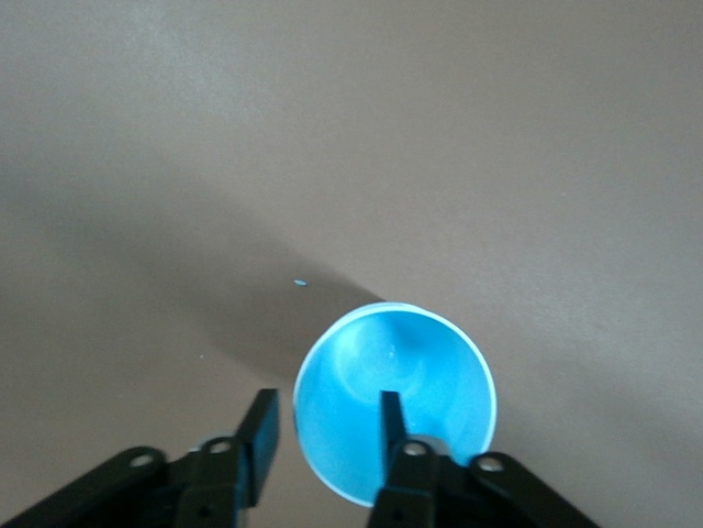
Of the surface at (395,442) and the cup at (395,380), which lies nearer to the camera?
the surface at (395,442)
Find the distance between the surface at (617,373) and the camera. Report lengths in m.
0.277 meters
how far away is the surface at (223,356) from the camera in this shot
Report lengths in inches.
10.8 inches
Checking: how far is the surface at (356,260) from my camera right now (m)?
0.273 meters
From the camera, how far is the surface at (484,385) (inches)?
7.3 inches
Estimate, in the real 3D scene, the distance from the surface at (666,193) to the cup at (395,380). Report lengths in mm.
212 millimeters
